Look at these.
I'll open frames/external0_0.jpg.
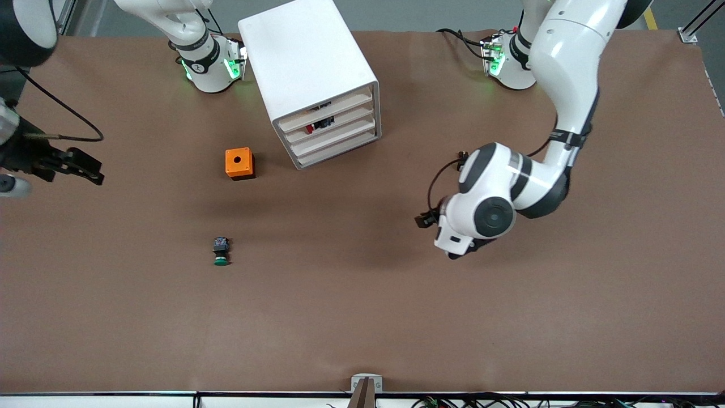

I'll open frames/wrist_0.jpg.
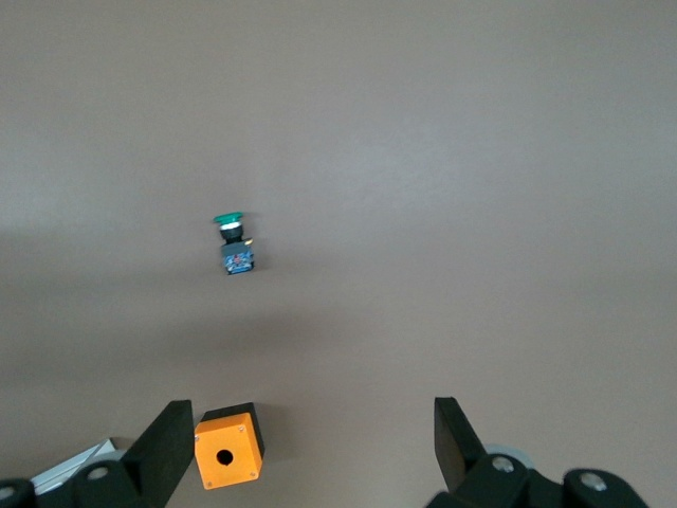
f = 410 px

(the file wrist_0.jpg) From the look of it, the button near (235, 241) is five hundred thirty-four millimetres from the camera.
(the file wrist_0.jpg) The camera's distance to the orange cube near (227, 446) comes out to five hundred twenty-one millimetres.
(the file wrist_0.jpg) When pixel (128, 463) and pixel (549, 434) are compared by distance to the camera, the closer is pixel (128, 463).
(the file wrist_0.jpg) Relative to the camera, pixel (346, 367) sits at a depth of five hundred eighty-one millimetres.
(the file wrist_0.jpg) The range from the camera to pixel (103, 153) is five hundred thirty-eight millimetres.
